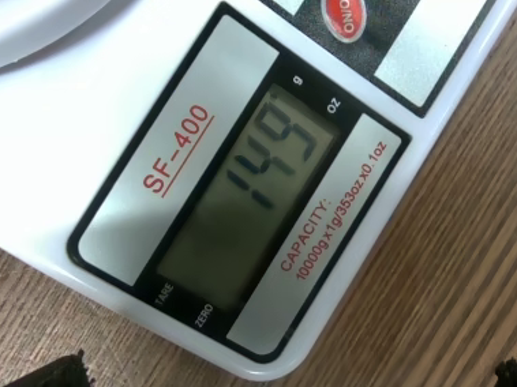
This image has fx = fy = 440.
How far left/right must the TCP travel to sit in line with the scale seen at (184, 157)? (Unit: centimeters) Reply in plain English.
Relative to the jaws, the side-to-side position of the scale is 3 centimeters left.
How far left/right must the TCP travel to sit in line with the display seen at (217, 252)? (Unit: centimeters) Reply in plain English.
Relative to the jaws, the side-to-side position of the display is 2 centimeters left.
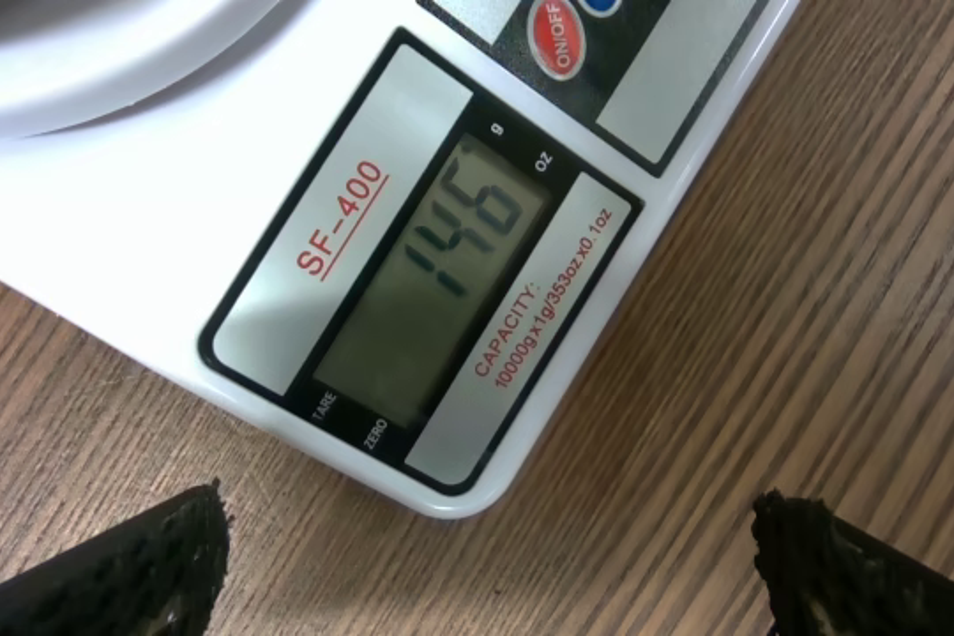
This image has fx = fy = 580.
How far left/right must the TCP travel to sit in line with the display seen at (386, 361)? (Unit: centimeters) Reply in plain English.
Relative to the jaws, the side-to-side position of the display seen at (386, 361) is 2 centimeters left.
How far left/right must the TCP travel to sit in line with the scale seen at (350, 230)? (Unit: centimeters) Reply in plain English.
Relative to the jaws, the side-to-side position of the scale is 3 centimeters left.
